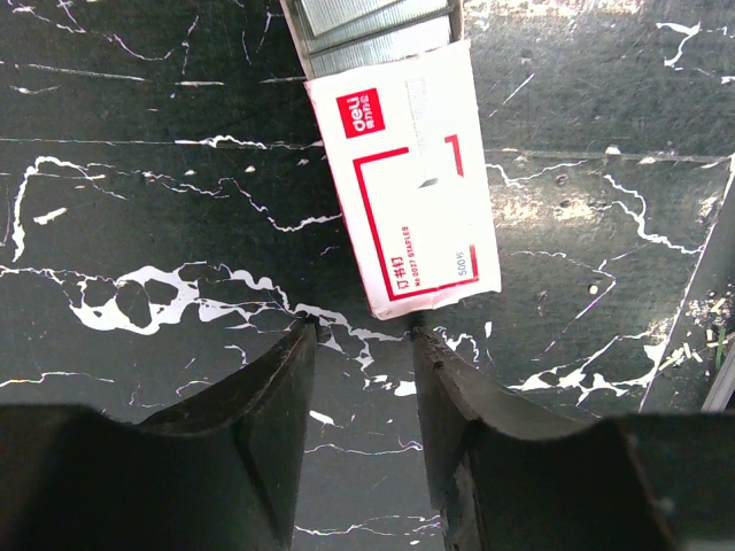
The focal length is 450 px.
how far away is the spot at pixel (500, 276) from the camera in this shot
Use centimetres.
about 14.2 centimetres

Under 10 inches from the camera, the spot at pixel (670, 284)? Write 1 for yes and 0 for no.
1

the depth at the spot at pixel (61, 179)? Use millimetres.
about 127 millimetres

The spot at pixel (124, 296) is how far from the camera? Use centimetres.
about 14.5 centimetres

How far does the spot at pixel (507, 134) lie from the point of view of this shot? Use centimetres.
about 12.2 centimetres

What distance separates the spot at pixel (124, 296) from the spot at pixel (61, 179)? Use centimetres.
about 4.0 centimetres

